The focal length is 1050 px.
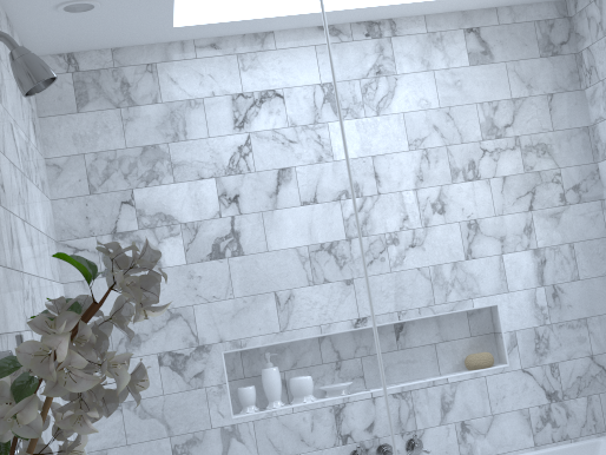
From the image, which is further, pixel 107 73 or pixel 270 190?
pixel 107 73

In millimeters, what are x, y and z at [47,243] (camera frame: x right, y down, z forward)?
(-1489, 92, 6310)

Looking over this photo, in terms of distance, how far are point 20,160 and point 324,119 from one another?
1857 millimetres

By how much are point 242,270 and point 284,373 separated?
2.24ft

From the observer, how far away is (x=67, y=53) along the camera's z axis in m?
7.11

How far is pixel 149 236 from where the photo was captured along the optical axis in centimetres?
651

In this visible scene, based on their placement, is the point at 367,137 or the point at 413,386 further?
the point at 367,137

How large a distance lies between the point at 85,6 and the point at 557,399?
3756mm

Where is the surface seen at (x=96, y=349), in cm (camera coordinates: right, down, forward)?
(-26, 15, 135)

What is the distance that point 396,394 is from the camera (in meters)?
5.79

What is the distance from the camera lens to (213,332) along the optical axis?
6156 millimetres

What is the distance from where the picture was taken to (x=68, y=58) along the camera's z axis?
23.3 ft

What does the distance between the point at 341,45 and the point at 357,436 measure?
8.70 feet

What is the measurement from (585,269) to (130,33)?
3302mm

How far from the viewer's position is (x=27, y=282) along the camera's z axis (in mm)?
5653

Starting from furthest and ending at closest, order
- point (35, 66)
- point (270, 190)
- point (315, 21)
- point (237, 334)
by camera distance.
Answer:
point (315, 21)
point (270, 190)
point (237, 334)
point (35, 66)

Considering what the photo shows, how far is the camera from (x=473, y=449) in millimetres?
5604

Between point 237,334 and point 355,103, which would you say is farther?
point 355,103

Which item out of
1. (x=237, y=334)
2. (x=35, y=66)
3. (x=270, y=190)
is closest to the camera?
(x=35, y=66)

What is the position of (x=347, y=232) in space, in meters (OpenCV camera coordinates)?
(0.27, 0.03, 6.32)

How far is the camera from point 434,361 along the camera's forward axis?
596 cm

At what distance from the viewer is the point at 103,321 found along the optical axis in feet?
4.63

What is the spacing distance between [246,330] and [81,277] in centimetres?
110
